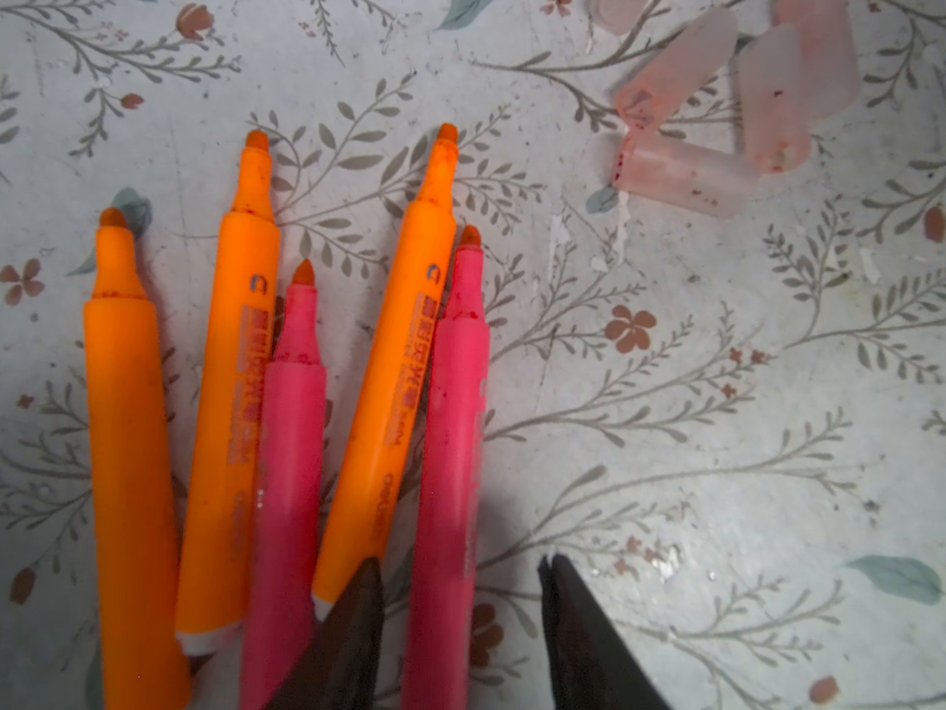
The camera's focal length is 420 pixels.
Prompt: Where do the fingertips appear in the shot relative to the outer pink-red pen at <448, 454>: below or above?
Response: Below.

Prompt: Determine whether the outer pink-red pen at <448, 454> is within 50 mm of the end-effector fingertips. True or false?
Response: True.

